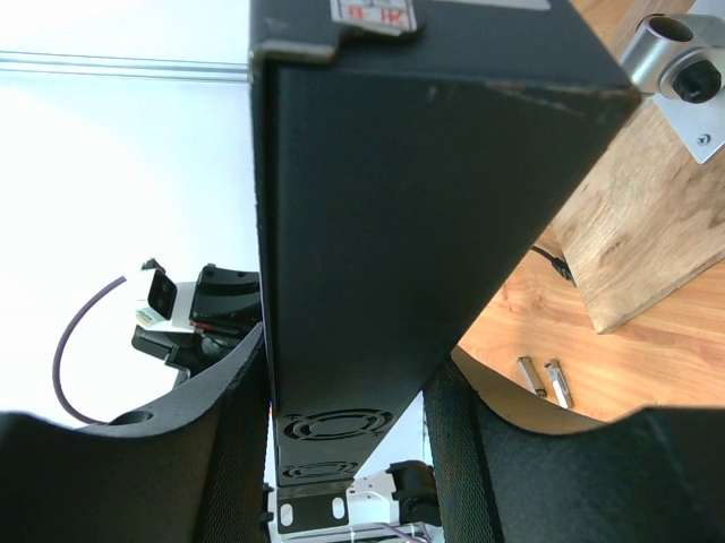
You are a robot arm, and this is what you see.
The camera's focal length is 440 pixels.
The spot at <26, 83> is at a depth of 86.5 centimetres.
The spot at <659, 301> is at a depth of 36.3 centimetres.
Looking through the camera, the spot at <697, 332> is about 32.9 centimetres away.
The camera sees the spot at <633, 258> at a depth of 37.4 centimetres.
